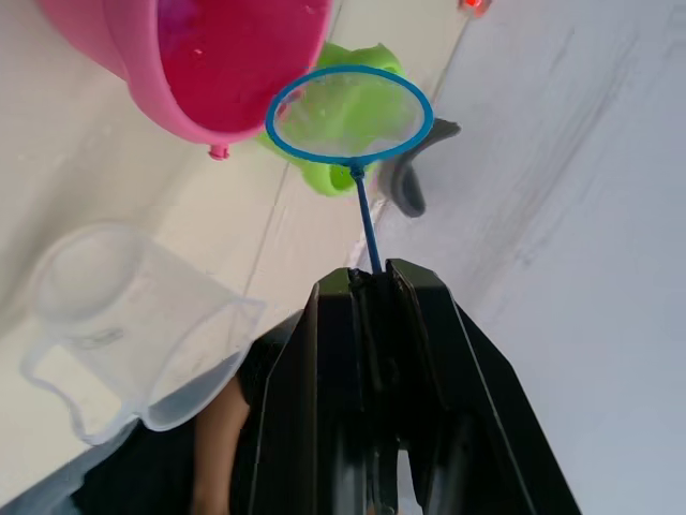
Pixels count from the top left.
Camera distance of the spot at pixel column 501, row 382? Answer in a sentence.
In this image, the depth of the spot at pixel column 501, row 382 is roughly 6.2cm.
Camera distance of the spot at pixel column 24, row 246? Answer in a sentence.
In this image, the depth of the spot at pixel column 24, row 246 is roughly 25.2cm.
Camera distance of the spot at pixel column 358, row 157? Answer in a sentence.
In this image, the depth of the spot at pixel column 358, row 157 is roughly 19.0cm.
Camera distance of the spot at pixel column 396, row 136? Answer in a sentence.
In this image, the depth of the spot at pixel column 396, row 136 is roughly 18.9cm.
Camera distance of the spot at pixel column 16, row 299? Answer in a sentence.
In this image, the depth of the spot at pixel column 16, row 299 is roughly 26.3cm.
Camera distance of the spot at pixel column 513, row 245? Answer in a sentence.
In this image, the depth of the spot at pixel column 513, row 245 is roughly 72.0cm.
